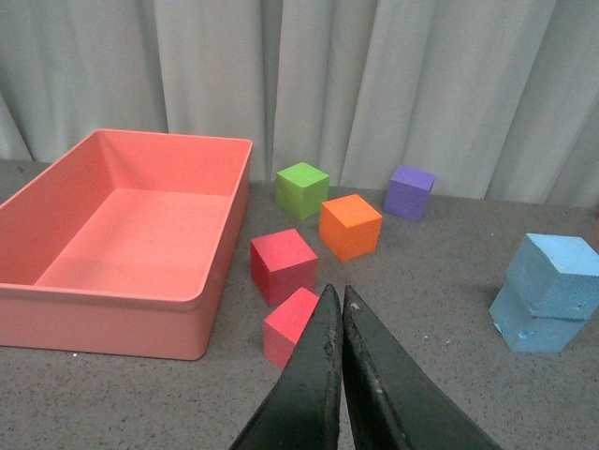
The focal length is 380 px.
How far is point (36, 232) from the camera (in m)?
0.432
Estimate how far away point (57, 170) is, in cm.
46.7
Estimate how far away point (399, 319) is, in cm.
43.5
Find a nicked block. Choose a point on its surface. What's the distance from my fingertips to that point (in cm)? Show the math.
Where the fingertips would meet: pixel (336, 298), depth ≈ 10.2 cm
Nicked block: pixel (302, 187), depth ≈ 55.4 cm
Forward = object depth - fingertip depth = 55.4 - 10.2 = 45.2 cm
Right of the fingertips ≈ -0.5 cm
Down from the fingertips ≈ -8.2 cm
Straight-line distance = √(forward² + right² + down²) = √(45.2² + (-0.5)² + (-8.2)²) = 45.9 cm
